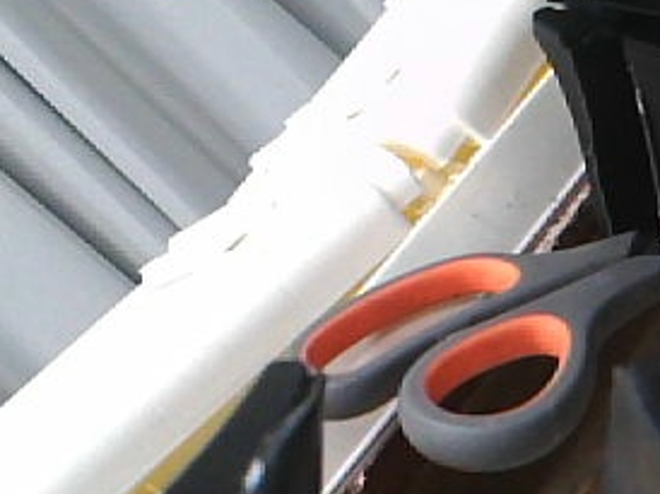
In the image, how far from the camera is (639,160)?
11.74 inches

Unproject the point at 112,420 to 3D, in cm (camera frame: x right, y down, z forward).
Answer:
(-5.1, 4.1, 30.1)

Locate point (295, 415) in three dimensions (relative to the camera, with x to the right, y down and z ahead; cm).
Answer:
(-0.3, 1.4, 10.0)

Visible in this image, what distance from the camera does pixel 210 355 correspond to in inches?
12.17

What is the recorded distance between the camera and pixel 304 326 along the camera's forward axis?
1.034ft

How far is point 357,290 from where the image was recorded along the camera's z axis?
1.047 ft

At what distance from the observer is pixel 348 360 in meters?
0.28

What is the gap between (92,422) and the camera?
0.30 meters

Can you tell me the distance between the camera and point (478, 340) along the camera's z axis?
0.824ft

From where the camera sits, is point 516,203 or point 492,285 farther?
point 516,203

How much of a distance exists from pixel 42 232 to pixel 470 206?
0.54 meters

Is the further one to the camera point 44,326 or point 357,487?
point 44,326

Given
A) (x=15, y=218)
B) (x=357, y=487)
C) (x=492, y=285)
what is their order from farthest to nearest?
(x=15, y=218)
(x=357, y=487)
(x=492, y=285)

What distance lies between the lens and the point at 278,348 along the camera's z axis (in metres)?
0.31

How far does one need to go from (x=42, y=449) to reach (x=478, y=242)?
12.1 cm

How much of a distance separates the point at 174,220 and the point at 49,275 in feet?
0.29

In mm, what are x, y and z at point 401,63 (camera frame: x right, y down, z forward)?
(24, -63, 407)

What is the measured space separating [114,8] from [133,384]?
2.002 ft

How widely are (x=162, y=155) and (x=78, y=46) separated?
0.10m

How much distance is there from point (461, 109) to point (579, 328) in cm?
10.8

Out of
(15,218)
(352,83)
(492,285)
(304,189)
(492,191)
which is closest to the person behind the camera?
(492,285)

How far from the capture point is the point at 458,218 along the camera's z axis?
325 millimetres

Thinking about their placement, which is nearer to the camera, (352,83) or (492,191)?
(492,191)
